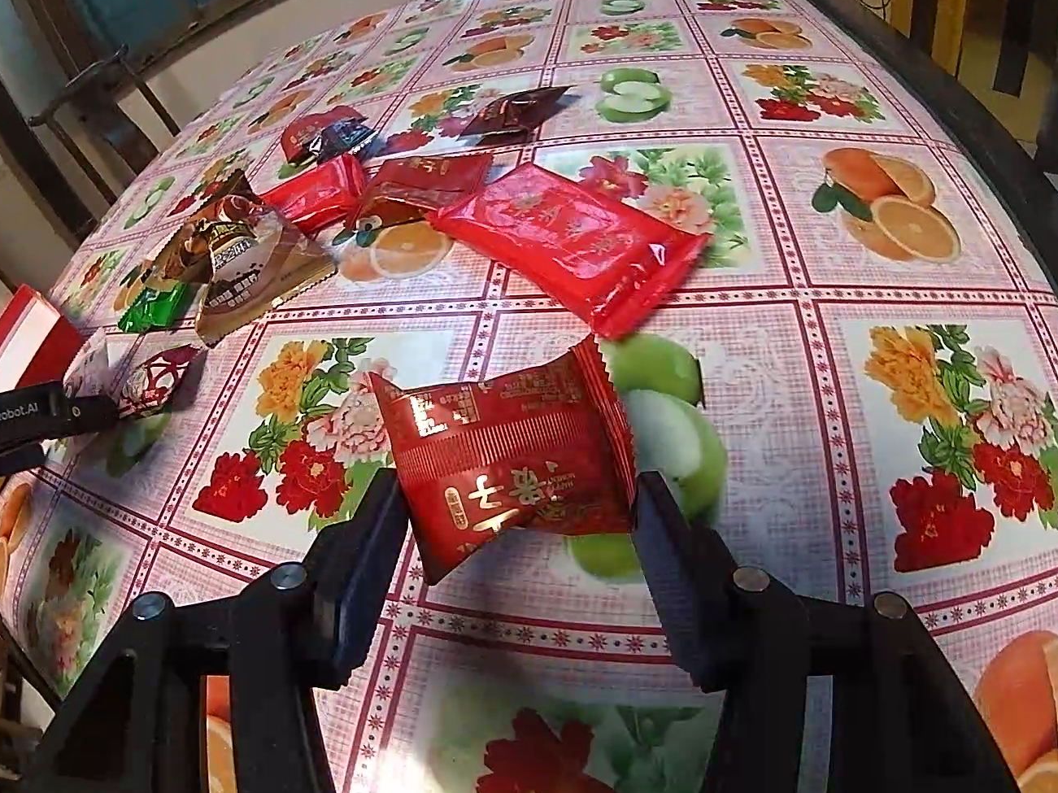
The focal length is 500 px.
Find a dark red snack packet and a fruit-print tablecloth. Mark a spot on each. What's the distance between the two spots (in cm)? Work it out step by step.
Dark red snack packet: at (511, 459), depth ~ 10.5 cm
Fruit-print tablecloth: at (890, 358), depth ~ 13.0 cm
Difference in the image plane ~ 12.5 cm
Depth difference = 13.0 - 10.5 = 2.5 cm
Straight-line distance = sqrt(difference in the image plane**2 + depth difference**2) = sqrt(12.5**2 + 2.5**2) = 12.7 cm
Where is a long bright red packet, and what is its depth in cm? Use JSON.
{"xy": [576, 244], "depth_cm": 17.9}
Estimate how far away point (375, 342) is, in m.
0.173
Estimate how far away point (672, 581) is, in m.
0.078
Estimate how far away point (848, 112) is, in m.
0.217
